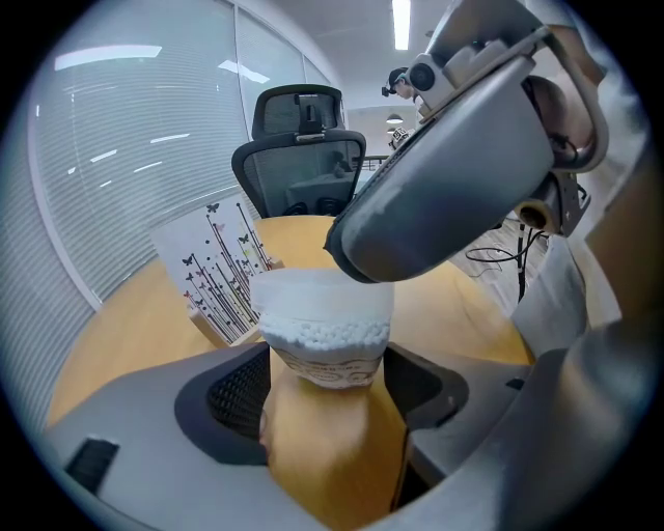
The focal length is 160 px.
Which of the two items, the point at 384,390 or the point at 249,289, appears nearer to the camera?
the point at 384,390

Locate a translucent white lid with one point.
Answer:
(322, 296)

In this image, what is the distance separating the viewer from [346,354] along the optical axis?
0.066m

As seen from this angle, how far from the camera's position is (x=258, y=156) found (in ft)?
1.384

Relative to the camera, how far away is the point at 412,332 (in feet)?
0.444

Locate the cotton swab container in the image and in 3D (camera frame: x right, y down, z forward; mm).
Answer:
(324,358), at (-4, 44, 67)

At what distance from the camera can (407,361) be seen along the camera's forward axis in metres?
0.052

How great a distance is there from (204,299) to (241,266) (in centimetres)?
4.6

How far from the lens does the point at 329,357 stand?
2.64 inches

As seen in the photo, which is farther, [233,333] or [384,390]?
[233,333]

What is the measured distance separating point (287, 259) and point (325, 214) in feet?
1.666

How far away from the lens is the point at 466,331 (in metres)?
0.121

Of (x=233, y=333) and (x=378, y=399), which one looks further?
(x=233, y=333)

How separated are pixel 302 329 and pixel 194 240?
12.2cm

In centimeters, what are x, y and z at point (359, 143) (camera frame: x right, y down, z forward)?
(10.7, -48.7, 52.9)

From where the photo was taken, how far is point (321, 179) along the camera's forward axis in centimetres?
58.5

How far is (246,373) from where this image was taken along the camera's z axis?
0.044 metres

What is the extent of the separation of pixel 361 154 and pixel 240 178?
1.598ft

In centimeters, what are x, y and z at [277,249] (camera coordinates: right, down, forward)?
(-11.5, -3.3, 31.7)
